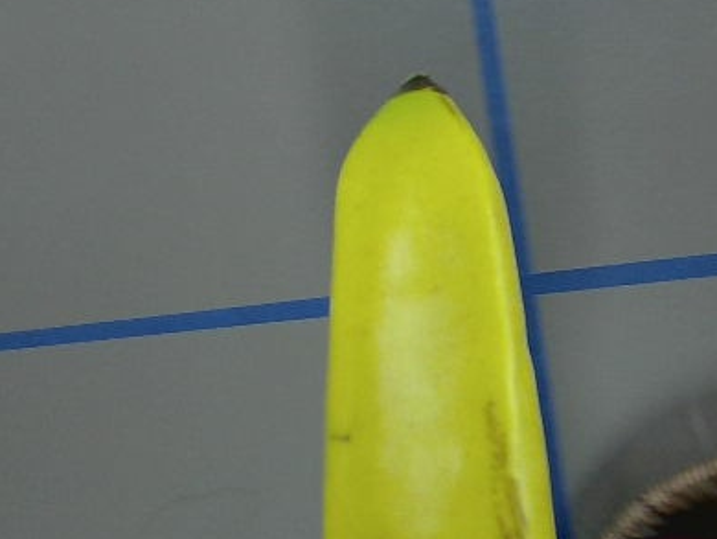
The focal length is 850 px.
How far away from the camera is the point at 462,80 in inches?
16.04

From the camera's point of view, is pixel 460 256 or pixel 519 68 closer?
pixel 460 256

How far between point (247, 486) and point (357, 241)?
1.055 feet

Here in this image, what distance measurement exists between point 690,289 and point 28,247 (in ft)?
1.172

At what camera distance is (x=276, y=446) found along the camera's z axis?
447mm

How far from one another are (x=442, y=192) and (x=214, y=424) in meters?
0.328

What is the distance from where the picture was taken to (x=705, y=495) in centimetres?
36.3

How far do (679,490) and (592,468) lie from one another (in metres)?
0.042

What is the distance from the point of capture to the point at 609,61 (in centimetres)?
38.5

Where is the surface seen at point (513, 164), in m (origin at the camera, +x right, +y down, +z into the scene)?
(0.074, -0.050, 0.401)

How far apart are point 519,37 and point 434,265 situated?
0.276 m

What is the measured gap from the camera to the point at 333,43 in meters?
0.427

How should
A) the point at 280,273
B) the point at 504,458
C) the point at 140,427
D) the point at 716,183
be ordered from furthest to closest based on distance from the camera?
the point at 140,427 > the point at 280,273 > the point at 716,183 > the point at 504,458

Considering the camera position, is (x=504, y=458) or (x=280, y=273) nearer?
(x=504, y=458)

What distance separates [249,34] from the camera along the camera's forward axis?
0.442 m

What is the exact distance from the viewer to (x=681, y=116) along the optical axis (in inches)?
14.82

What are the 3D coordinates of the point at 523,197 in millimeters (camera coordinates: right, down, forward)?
(78, -34, 401)

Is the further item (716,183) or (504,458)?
(716,183)

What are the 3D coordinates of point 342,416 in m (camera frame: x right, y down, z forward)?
(-0.003, 0.026, 0.152)

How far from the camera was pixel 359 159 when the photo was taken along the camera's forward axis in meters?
0.172

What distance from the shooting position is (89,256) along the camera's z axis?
1.569 feet

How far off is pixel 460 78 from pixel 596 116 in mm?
67

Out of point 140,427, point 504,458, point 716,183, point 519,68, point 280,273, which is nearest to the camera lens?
point 504,458
